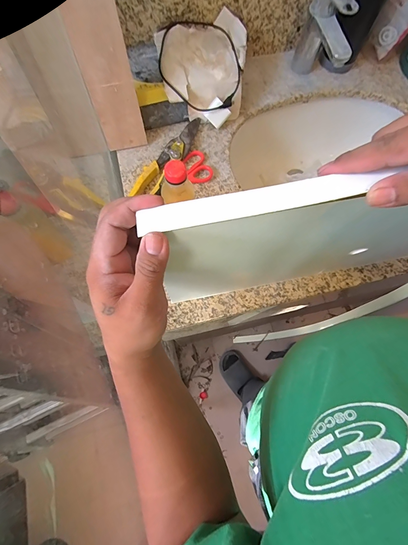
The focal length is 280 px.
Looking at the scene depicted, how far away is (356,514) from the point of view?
0.162m

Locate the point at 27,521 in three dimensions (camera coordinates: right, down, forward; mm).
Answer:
(-724, 1017, 1149)

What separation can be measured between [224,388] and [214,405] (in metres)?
0.084

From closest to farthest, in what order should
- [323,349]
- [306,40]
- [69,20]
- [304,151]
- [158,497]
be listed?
[158,497]
[323,349]
[69,20]
[306,40]
[304,151]

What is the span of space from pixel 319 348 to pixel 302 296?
0.189m

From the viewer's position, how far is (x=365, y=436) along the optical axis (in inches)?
7.90

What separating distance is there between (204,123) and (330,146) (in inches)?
15.04

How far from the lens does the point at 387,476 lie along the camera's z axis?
0.557ft

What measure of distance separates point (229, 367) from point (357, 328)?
3.279 ft

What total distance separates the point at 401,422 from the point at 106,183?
578mm

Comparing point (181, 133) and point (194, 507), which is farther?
point (181, 133)

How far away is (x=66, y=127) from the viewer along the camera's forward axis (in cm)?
61.0

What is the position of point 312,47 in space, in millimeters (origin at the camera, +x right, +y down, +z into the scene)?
(233, -483, 602)

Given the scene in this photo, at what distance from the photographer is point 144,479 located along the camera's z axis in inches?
10.60

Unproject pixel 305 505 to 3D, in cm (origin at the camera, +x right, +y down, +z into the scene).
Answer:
(6.9, 15.9, 19.1)

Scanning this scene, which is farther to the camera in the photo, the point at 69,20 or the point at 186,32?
the point at 186,32

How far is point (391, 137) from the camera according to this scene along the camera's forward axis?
186 millimetres

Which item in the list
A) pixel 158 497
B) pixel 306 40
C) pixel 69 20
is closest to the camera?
pixel 158 497

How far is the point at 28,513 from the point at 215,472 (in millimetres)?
1365

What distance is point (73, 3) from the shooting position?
400 mm

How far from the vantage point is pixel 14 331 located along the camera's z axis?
64.0 cm

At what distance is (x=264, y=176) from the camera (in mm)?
771
